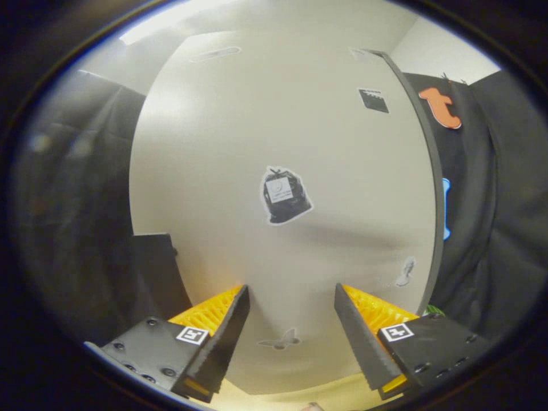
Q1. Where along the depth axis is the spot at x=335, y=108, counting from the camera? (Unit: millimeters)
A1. Close to 174 millimeters.

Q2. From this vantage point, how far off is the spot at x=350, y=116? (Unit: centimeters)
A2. The spot at x=350, y=116 sits about 17.6 centimeters away.

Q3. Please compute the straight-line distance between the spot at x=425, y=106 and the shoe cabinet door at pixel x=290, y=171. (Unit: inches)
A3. Roughly 35.3 inches.

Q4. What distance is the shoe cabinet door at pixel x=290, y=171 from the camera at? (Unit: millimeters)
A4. Close to 167 millimeters.

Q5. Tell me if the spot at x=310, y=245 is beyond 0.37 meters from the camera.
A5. no

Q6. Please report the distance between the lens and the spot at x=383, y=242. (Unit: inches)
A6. 6.9 inches.

